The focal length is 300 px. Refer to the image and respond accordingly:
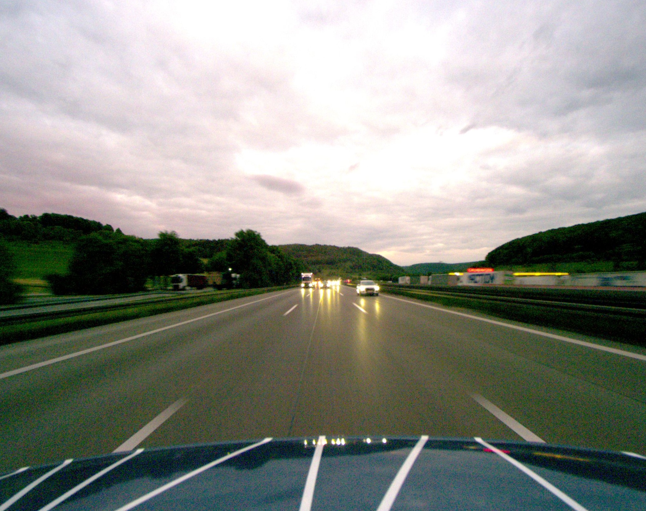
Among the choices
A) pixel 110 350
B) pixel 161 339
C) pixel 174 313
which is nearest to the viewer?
pixel 110 350

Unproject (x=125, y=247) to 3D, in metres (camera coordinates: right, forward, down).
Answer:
(-39.52, 61.22, -1.44)

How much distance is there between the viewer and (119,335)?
404 inches

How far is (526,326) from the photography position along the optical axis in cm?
973

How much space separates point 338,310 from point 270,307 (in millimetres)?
5204

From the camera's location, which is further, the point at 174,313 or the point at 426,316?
the point at 174,313

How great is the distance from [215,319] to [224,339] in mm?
5577

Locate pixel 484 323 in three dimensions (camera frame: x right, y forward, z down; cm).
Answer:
(566, 1047, 241)

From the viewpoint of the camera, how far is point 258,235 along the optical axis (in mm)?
57367

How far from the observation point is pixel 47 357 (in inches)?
284

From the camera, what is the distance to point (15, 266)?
40.5m

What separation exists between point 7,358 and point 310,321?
8.83m

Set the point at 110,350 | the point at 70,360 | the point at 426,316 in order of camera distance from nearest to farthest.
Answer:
the point at 70,360
the point at 110,350
the point at 426,316

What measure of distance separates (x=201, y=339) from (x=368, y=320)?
20.9 ft

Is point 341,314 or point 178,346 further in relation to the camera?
point 341,314

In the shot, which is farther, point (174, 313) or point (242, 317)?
point (174, 313)

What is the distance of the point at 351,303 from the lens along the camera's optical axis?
21319 mm

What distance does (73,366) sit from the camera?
6310mm

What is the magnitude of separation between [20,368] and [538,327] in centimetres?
1365

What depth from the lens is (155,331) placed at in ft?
35.9

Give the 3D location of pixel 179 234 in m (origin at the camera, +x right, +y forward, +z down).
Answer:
(-36.10, 77.44, -5.14)

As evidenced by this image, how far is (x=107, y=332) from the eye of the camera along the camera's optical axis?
10824 millimetres

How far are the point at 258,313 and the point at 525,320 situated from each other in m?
12.2
